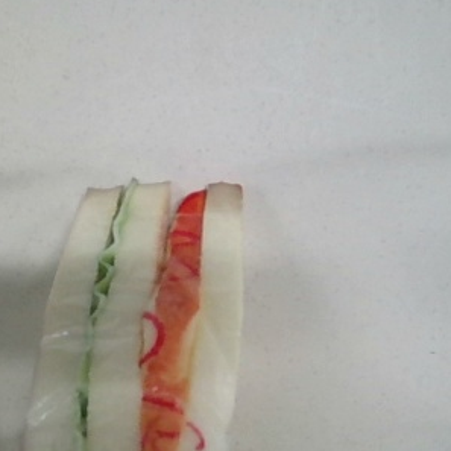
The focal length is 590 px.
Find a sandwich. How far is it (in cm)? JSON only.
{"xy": [137, 372], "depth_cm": 13.3}
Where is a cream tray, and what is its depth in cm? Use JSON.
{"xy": [410, 145], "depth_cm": 18.8}
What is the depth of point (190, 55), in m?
0.185
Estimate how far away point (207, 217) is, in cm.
16.9
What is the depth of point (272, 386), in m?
0.198
